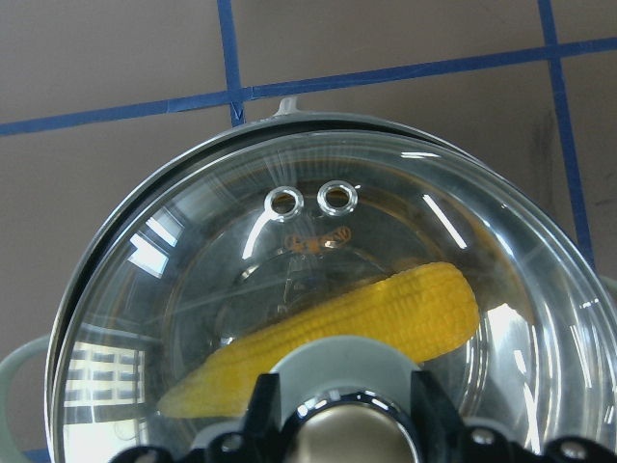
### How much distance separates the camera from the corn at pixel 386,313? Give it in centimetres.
23

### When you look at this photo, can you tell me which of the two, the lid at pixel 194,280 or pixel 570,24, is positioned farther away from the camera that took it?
pixel 570,24

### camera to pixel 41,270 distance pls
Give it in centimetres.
32

